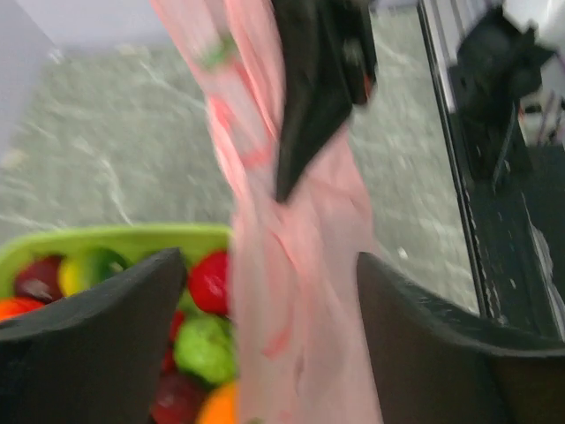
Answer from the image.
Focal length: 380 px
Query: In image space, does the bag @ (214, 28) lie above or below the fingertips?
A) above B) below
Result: A
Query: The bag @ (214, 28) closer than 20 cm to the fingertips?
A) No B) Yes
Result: B
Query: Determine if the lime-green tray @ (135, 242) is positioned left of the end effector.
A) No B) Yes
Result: B
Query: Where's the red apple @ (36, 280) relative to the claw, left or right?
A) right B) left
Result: B
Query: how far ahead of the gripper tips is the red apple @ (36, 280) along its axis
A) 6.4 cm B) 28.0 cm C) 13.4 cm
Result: C
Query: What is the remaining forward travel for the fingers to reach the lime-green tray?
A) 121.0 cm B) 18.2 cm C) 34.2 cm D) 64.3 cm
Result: B
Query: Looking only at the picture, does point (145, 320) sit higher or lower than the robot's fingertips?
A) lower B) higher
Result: A
